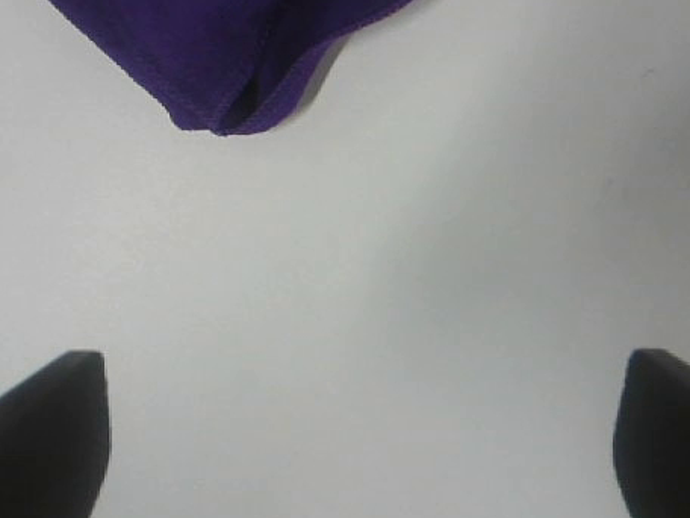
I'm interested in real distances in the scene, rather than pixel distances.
Q: What is the Euclidean distance between pixel [530, 271] and pixel [164, 414]?
A: 14.1cm
Q: how about pixel [689, 355], is it farther than 20cm from the camera
Reply YES or NO.
A: YES
Q: In the actual world, pixel [441, 290] is how far from pixel [495, 191]?
A: 3.8cm
Q: Pixel [530, 271] closer than 40cm to the lens? Reply YES or NO.
A: YES
Q: Not the pixel distance, the real one: how far is pixel [460, 383] from pixel [162, 344]?
A: 10.7cm
